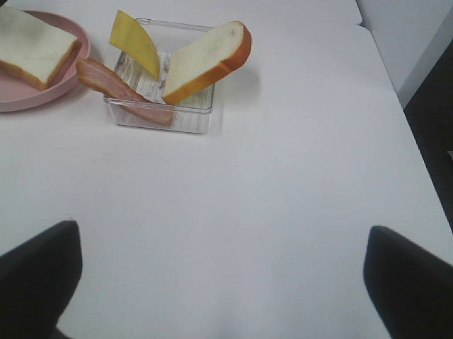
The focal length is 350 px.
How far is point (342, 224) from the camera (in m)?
0.39
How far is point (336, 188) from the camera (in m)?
0.42
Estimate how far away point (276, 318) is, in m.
0.32
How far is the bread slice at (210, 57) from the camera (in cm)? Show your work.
Actual span ≈ 13.1 cm
Opposite edges: (165, 85), (250, 33)
Apparent span = √((250 - 165)² + (85 - 33)²) = 100 px
Distance from the camera = focal length · actual span / apparent span = 350 · 13.1 / 100 = 45.9 cm
